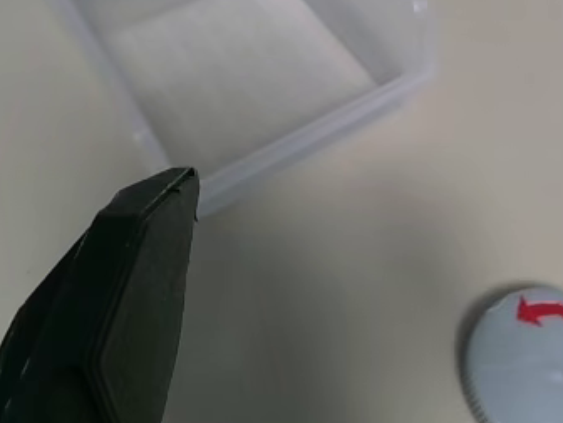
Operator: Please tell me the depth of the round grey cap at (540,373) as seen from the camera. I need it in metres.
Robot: 0.195 meters
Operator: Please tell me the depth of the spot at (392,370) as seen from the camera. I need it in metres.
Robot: 0.199 meters
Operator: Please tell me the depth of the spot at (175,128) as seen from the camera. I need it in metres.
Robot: 0.242 meters
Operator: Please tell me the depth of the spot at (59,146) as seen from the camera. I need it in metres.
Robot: 0.240 meters
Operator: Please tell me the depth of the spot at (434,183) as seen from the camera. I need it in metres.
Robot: 0.230 meters
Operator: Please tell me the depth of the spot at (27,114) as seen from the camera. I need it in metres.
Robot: 0.248 meters
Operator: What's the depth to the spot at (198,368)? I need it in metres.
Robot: 0.201 meters
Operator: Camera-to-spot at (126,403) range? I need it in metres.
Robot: 0.088 meters
